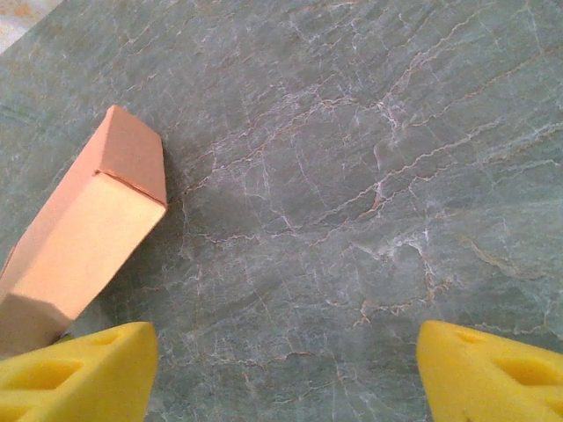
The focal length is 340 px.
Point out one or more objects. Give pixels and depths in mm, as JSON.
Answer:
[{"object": "paper box", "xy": [84, 237], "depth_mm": 188}]

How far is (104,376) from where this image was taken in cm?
6.9

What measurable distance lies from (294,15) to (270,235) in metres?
0.146

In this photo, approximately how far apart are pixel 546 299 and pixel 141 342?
13.9 cm

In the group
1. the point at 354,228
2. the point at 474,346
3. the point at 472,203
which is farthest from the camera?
the point at 354,228

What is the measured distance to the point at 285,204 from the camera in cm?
19.6

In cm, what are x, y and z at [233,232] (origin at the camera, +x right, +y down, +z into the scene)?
(-3.2, 1.5, 21.2)

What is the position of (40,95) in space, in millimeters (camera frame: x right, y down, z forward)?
(-307, -142, 428)

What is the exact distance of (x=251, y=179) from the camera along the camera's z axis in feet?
0.701

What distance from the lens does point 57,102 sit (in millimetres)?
395

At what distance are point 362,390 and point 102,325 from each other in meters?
0.205

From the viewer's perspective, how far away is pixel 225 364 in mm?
194

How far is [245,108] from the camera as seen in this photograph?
23.0 cm

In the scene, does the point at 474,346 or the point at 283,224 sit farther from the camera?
the point at 283,224

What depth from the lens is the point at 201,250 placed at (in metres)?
0.223

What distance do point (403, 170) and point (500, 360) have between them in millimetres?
107

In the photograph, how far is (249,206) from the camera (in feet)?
0.688
